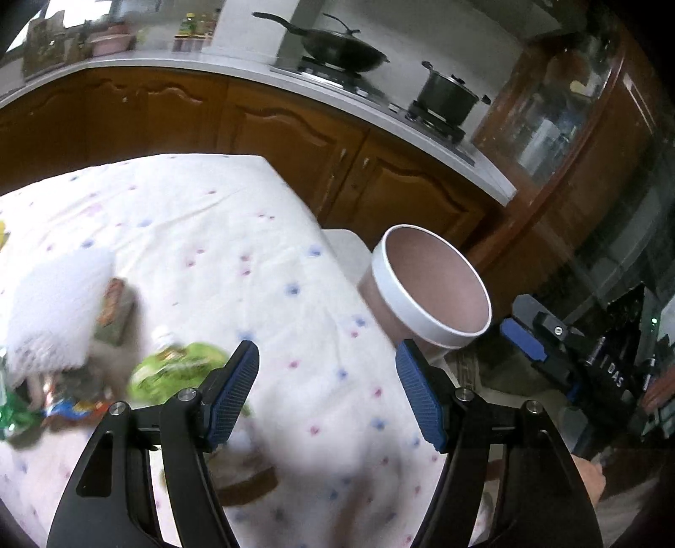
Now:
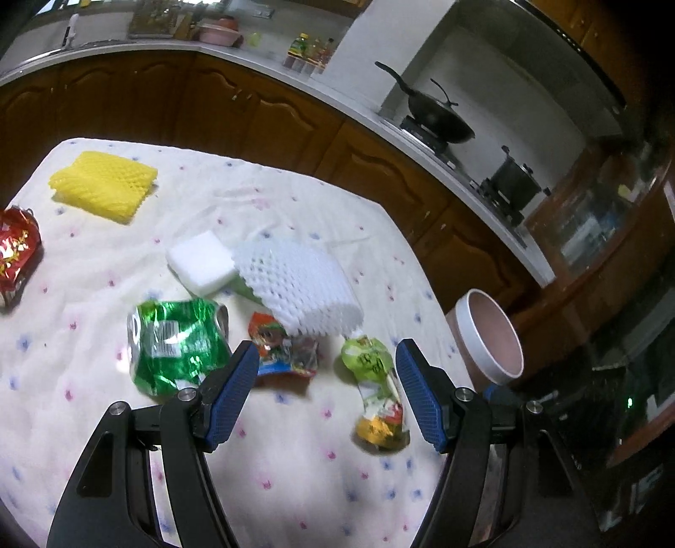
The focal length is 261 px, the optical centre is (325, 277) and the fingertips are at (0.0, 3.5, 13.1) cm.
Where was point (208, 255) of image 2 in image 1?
[23, 294]
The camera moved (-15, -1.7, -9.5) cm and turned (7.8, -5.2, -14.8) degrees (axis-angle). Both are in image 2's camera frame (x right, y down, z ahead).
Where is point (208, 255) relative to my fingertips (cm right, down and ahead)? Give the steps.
Match in image 1: (23, 294)
Lens distortion: too large to triangulate
Depth by eye: about 23.3 cm
Right of the camera: about -11.3 cm
Down from the camera: about -2.1 cm
Offset = (right, down, depth) - fingertips = (-11.3, -2.1, 23.3) - (0.0, 3.5, 13.1) = (-11.3, -5.6, 10.2) cm
Between the fingers? no
